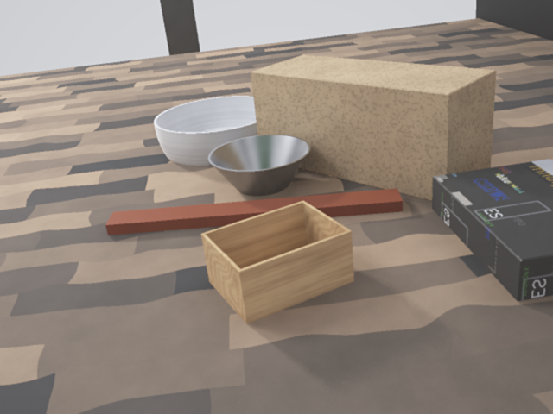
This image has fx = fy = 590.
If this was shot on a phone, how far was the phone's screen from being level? 65 deg.
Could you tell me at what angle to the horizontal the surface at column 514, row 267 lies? 90 deg.
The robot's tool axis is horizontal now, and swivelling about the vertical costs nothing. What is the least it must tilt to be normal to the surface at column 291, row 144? 34 deg.
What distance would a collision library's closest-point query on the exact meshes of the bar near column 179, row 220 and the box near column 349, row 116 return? 1 centimetre.
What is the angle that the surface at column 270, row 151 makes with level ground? 56 deg.
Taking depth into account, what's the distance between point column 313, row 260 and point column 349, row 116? 18 centimetres.
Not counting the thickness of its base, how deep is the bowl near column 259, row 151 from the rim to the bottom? 3 centimetres.
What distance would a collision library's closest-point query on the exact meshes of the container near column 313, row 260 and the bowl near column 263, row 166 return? 8 centimetres.
